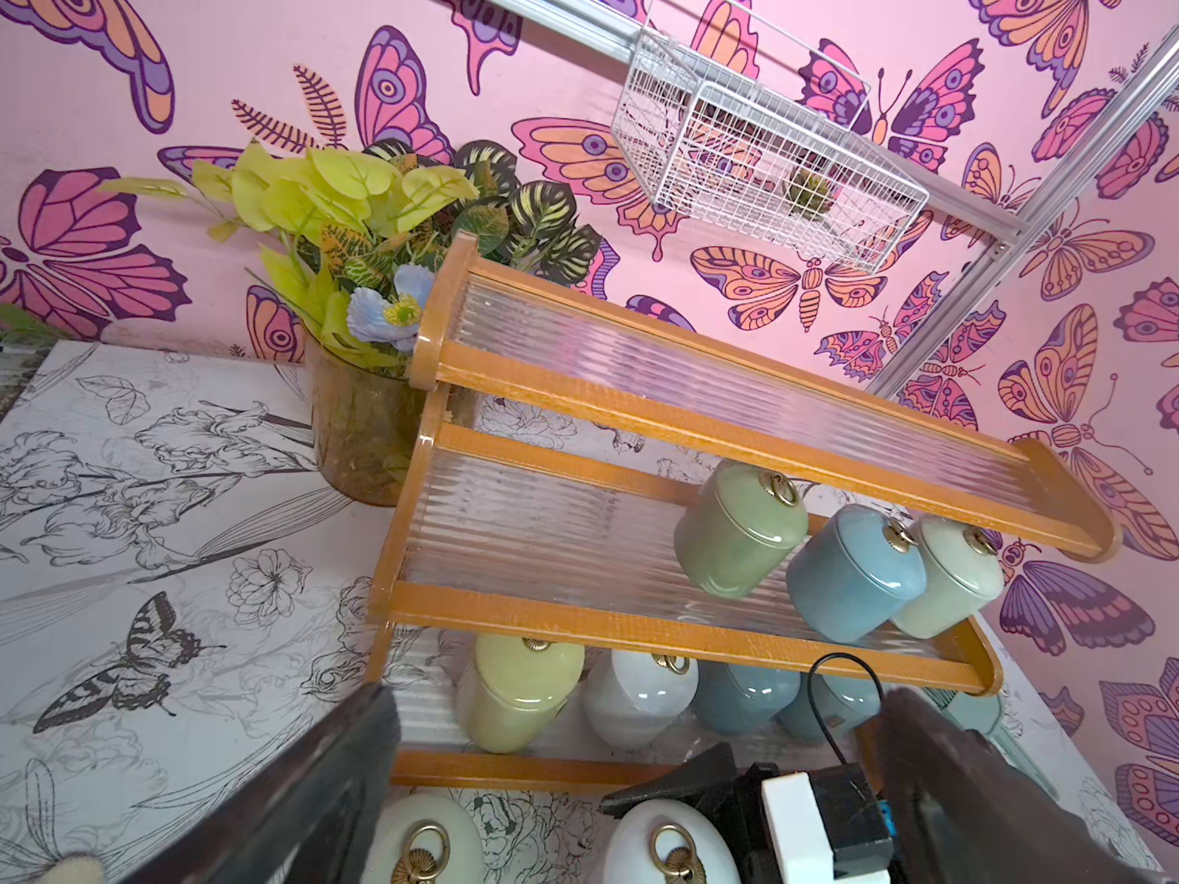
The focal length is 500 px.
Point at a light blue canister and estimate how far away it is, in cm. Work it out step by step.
Location: (857, 575)
Endpoints: (800, 613), (907, 530)
Size in pixels = sqrt((907 - 800)^2 + (613 - 530)^2) = 135 px
Physical size ≈ 9.8 cm
Distance = focal length * physical size / size in pixels = 500 * 9.8 / 135 = 36.3 cm
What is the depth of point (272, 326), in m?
0.551
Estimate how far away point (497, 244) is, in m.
0.466
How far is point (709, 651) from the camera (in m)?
0.334
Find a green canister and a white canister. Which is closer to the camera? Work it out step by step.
Green canister: pixel (744, 523), depth ≈ 32.7 cm
White canister: pixel (641, 689), depth ≈ 37.0 cm
Compare the depths: 32.7 < 37.0
Answer: green canister
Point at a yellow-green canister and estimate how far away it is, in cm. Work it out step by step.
Location: (523, 673)
Endpoints: (458, 687), (563, 702)
Size in pixels = sqrt((563 - 458)^2 + (702 - 687)^2) = 106 px
Physical size ≈ 7.6 cm
Distance = focal length * physical size / size in pixels = 500 * 7.6 / 106 = 35.8 cm
